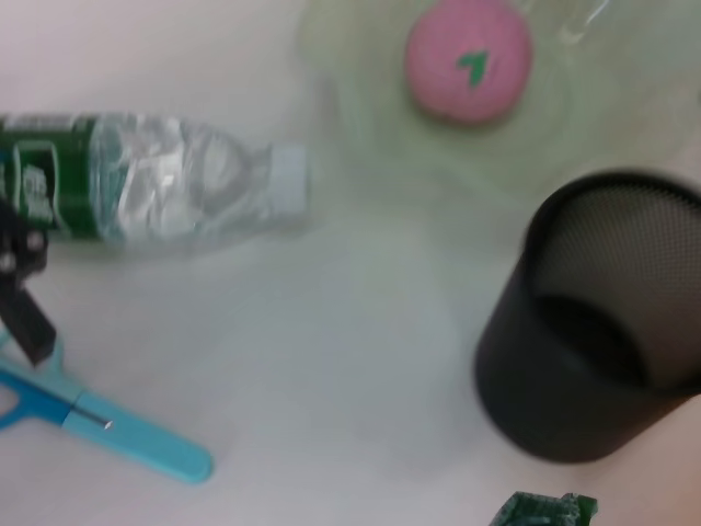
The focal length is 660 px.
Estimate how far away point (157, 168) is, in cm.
30.6
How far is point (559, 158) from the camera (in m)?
0.366
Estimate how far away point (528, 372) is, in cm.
24.5
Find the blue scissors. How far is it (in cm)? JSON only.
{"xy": [49, 397], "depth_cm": 29.7}
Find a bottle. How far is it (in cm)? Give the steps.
Location: (123, 178)
Opposite edges: (153, 116), (153, 241)
Apparent size = 241 - 116 = 125 px
True size ≈ 5.9 cm
Depth = focal length * true size / apparent size = 660 * 5.9 / 125 = 31.2 cm
